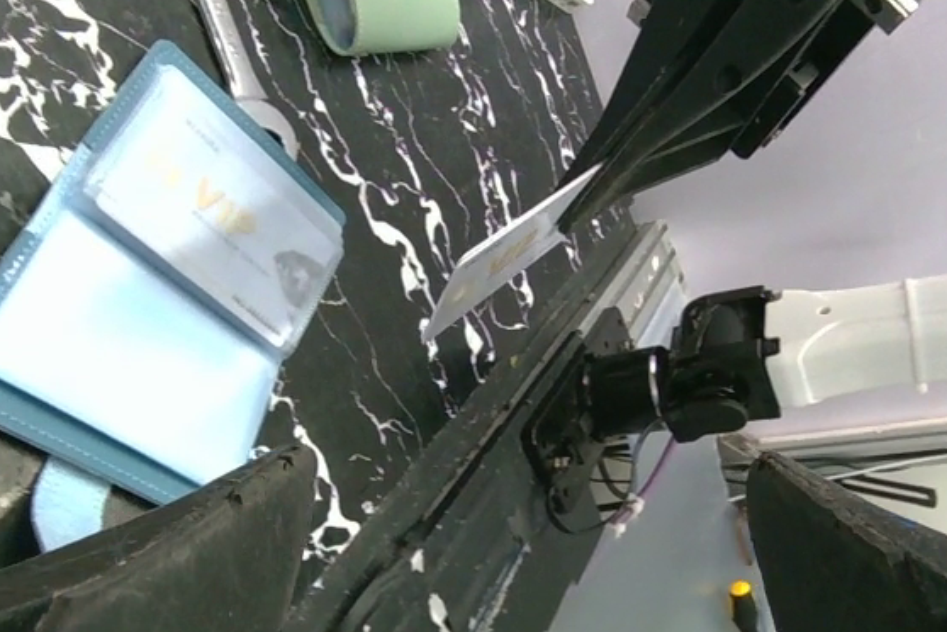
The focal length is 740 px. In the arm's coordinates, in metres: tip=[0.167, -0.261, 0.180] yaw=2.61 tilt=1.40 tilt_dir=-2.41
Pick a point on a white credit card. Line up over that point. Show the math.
White credit card: pixel (528, 237)
Where the gripper would land: (67, 523)
Gap right in the image: about 0.070 m
Gap up in the image: about 0.100 m
Image right, in the arm's axes = (cos(yaw), sin(yaw)) = (cos(2.61), sin(2.61)) = (-0.862, 0.507)
Image up, in the arm's axes = (-sin(yaw), cos(yaw)) = (-0.507, -0.862)
Move = gap right * image right + gap up * image up = 0.070 * (-0.862, 0.507) + 0.100 * (-0.507, -0.862) = (-0.111, -0.051) m
Target = tip + move = (0.167, -0.261) + (-0.111, -0.051) = (0.056, -0.312) m
Length of the move = sqrt((-0.111)^2 + (-0.051)^2) = 0.122 m
Lined up to begin with (within 0.02 m)? 0.122 >= 0.02, so no
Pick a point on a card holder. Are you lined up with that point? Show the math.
Card holder: pixel (99, 355)
Where the gripper would land: (67, 523)
Gap right in the image: about -0.007 m, ignoring height (the point only appears right of the landing spot because of the viewpoint)
Gap up in the image: about 0.052 m
Image right, in the arm's axes = (cos(yaw), sin(yaw)) = (cos(2.61), sin(2.61)) = (-0.862, 0.507)
Image up, in the arm's axes = (-sin(yaw), cos(yaw)) = (-0.507, -0.862)
Move = gap right * image right + gap up * image up = -0.007 * (-0.862, 0.507) + 0.052 * (-0.507, -0.862) = (-0.020, -0.048) m
Target = tip + move = (0.167, -0.261) + (-0.020, -0.048) = (0.147, -0.309) m
Length of the move = sqrt((-0.020)^2 + (-0.048)^2) = 0.052 m
Lined up (within 0.02 m)? 0.052 >= 0.02, so no
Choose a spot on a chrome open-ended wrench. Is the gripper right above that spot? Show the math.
Chrome open-ended wrench: pixel (243, 89)
Where the gripper would land: (67, 523)
Gap right in the image: about 0.030 m
Gap up in the image: about 0.188 m
Image right, in the arm's axes = (cos(yaw), sin(yaw)) = (cos(2.61), sin(2.61)) = (-0.862, 0.507)
Image up, in the arm's axes = (-sin(yaw), cos(yaw)) = (-0.507, -0.862)
Move = gap right * image right + gap up * image up = 0.030 * (-0.862, 0.507) + 0.188 * (-0.507, -0.862) = (-0.121, -0.147) m
Target = tip + move = (0.167, -0.261) + (-0.121, -0.147) = (0.046, -0.408) m
Length of the move = sqrt((-0.121)^2 + (-0.147)^2) = 0.190 m
Lined up (within 0.02 m)? 0.190 >= 0.02, so no
